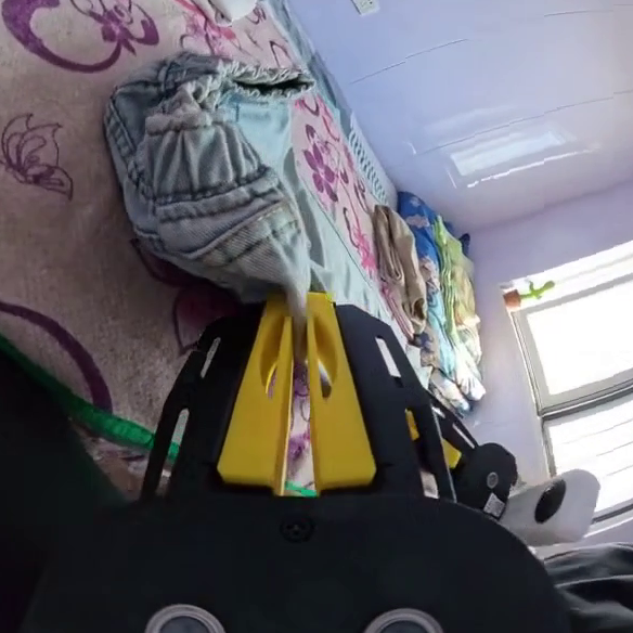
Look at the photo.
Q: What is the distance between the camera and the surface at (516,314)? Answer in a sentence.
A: Its depth is about 8.3 feet.
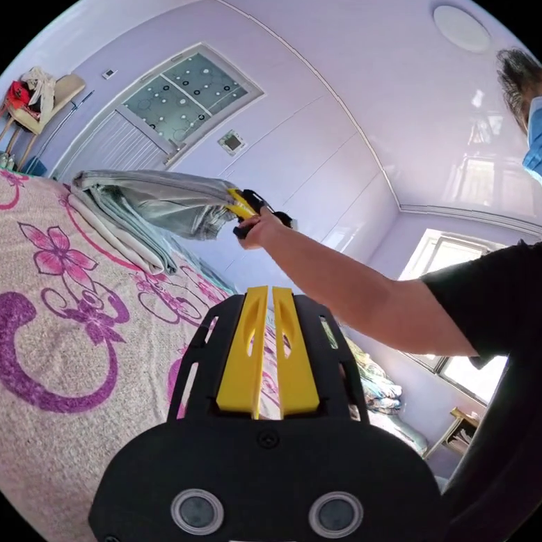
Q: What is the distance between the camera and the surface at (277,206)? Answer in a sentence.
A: Its depth is about 8.4 feet.
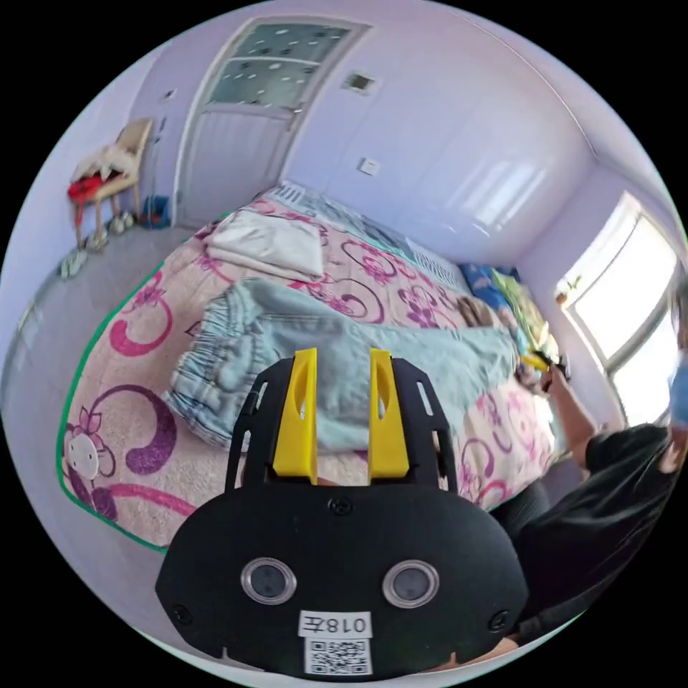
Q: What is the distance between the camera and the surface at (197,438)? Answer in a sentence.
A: Its depth is about 1.0 feet.
